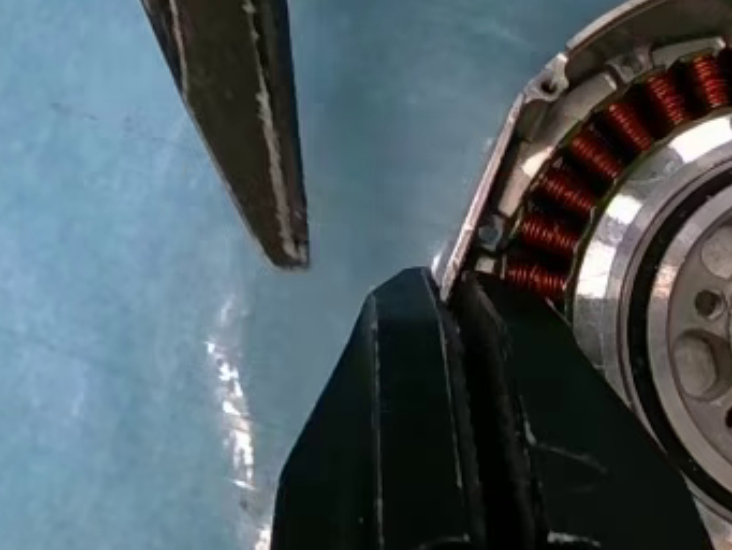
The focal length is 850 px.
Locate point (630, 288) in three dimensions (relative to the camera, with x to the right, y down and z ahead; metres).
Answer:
(0.032, 0.002, 0.106)

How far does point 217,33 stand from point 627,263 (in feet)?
0.19

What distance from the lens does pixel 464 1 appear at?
0.16 metres

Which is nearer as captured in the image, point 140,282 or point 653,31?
point 653,31

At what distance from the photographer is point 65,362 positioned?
160 millimetres

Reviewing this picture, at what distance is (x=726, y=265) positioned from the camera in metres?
0.11

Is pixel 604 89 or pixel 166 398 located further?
pixel 166 398

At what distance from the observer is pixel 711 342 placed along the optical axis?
10.6cm

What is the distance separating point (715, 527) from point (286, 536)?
0.06 metres

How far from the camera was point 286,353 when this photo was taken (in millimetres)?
154

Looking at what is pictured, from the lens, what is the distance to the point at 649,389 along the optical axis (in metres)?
0.10

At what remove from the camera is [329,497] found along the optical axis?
6.5 centimetres

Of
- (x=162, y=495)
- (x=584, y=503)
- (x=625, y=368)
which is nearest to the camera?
(x=584, y=503)

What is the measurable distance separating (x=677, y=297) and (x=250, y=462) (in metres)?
0.08

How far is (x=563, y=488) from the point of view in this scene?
6.4cm

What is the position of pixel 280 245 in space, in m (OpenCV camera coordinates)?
(-0.008, -0.003, 0.080)

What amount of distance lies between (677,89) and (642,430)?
0.186 feet

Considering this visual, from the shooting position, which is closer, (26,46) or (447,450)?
(447,450)

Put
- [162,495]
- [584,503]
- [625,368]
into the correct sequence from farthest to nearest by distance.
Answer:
[162,495], [625,368], [584,503]

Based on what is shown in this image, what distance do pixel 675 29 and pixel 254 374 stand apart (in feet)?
0.30

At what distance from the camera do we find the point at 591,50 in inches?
4.29

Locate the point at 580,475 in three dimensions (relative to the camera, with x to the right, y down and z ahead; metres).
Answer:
(0.016, 0.015, 0.065)
